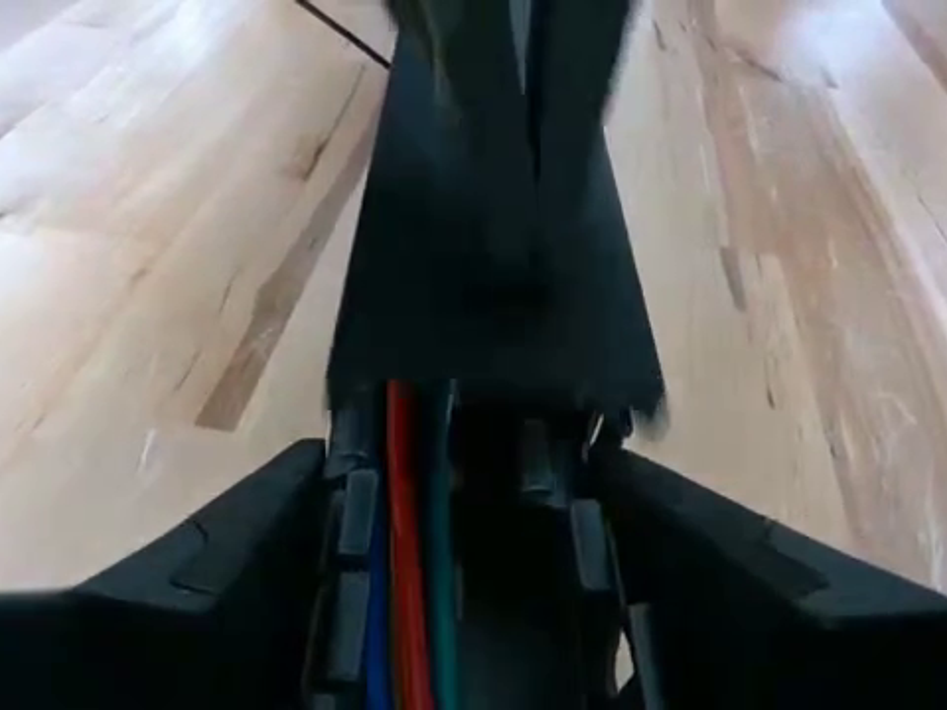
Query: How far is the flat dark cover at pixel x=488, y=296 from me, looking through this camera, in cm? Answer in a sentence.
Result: It's about 10.6 centimeters away.
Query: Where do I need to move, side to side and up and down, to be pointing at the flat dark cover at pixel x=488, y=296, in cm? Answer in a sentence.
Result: Adjust 0.4 centimeters to the right and 2.9 centimeters up.
